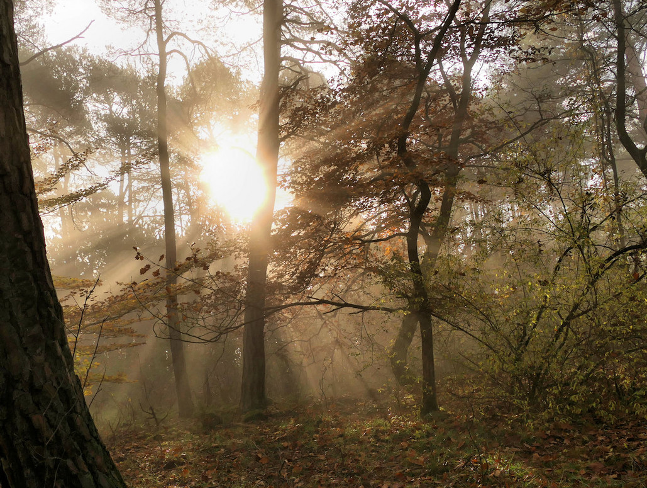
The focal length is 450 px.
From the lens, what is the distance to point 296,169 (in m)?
10.1

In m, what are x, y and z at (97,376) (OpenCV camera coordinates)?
(-5.91, 3.44, 11.08)

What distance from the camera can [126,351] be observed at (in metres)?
15.2

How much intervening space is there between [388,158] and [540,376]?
148 inches

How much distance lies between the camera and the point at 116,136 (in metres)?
15.6

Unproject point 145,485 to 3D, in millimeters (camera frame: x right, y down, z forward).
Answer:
(-2334, 3162, 5557)

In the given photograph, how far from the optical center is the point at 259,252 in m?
9.18

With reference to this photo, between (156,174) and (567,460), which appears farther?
(156,174)

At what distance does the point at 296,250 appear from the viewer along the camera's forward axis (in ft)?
27.9

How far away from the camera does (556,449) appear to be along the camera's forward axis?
16.3ft

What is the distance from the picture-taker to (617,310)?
5.36 m

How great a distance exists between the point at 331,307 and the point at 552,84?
1111cm

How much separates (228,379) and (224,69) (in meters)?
9.53

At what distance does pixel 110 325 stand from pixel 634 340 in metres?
8.89

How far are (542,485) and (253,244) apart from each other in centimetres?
665

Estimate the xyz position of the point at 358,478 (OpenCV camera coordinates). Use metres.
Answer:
(0.38, 2.65, 5.01)

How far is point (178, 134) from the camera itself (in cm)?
1418

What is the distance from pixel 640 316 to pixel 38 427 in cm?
603

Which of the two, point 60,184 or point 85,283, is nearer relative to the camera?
point 85,283

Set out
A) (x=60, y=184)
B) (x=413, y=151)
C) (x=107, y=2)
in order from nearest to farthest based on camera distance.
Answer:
(x=413, y=151)
(x=107, y=2)
(x=60, y=184)

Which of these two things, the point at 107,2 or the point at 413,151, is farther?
the point at 107,2

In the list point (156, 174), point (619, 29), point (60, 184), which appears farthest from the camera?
point (60, 184)

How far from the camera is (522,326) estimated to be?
5.73 m
